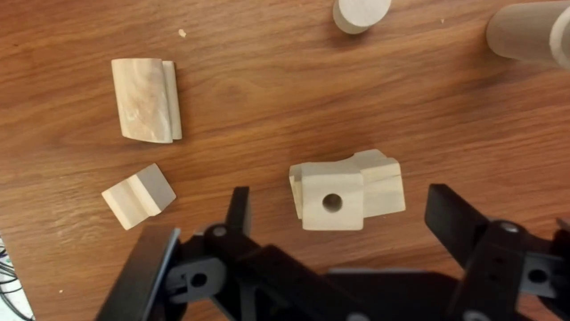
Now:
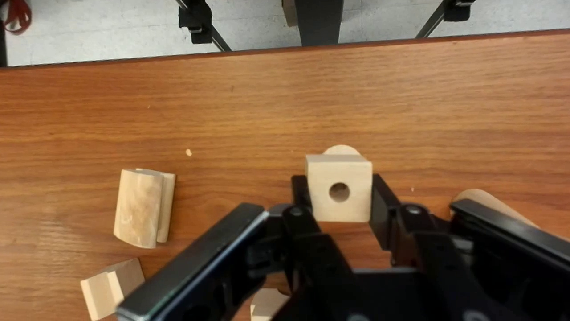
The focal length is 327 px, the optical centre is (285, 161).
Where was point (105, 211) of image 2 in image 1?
[105, 121]
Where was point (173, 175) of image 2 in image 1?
[170, 63]
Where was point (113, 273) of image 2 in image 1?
[134, 176]
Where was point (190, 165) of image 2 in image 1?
[187, 48]
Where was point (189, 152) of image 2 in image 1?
[182, 33]
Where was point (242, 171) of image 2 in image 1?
[248, 42]
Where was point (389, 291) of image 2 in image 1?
on the gripper
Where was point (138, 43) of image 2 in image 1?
out of view
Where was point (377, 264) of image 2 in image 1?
[412, 115]
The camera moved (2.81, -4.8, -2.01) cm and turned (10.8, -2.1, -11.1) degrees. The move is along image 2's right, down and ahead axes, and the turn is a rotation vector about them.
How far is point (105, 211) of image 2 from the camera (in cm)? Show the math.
Same point in image 1: (105, 121)
Lens distortion: small
With the camera's turn undone = (105, 121) rotated by (-10.8, 2.1, 11.1) degrees = (128, 151)
Disparity in y = 151 − 211 = -60 px
Pixels from centre = 151 − 161 = -10 px
Depth = (focal length × move down − pixels from centre × move ahead) / disparity = (327 × (-4.8) − (-10) × (-2.01)) / (-60) = (-1569.6 − 20.1) / (-60) = -1589.7 / (-60) = 26.5 cm
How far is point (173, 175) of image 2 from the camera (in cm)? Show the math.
Same point in image 1: (170, 63)
Lens distortion: small
With the camera's turn undone = (170, 63) rotated by (-10.8, 2.1, 11.1) degrees = (202, 110)
Disparity in y = 110 − 175 = -65 px
Pixels from centre = 110 − 161 = -51 px
Depth = (focal length × move down − pixels from centre × move ahead) / disparity = (327 × (-4.8) − (-51) × (-2.01)) / (-65) = (-1569.6 − 102.51) / (-65) = -1672.11 / (-65) = 25.7 cm
